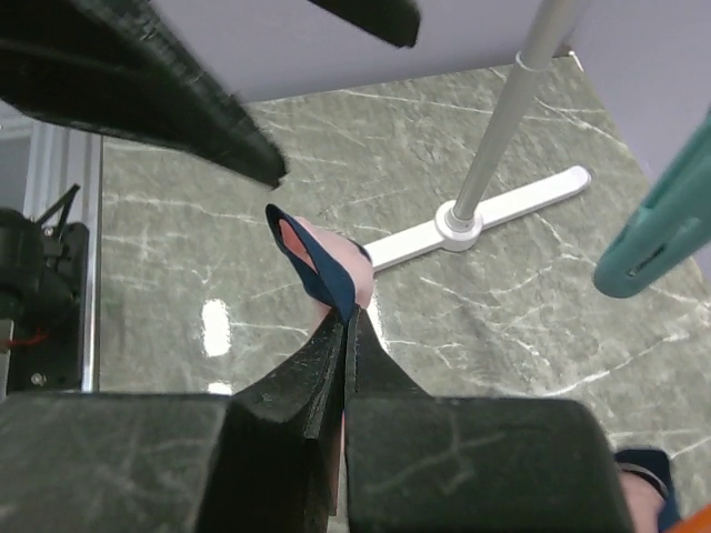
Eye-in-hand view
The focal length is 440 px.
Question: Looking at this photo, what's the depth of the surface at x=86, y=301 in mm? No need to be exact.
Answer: 489

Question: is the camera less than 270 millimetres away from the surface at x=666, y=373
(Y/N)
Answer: N

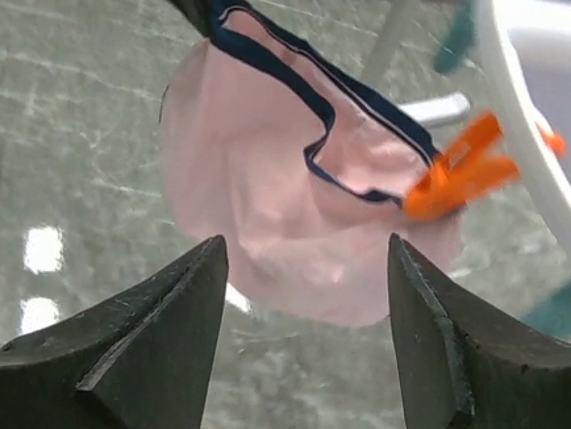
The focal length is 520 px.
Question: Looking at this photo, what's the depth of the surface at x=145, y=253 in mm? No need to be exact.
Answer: 553

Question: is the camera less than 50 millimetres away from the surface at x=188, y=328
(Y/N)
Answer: N

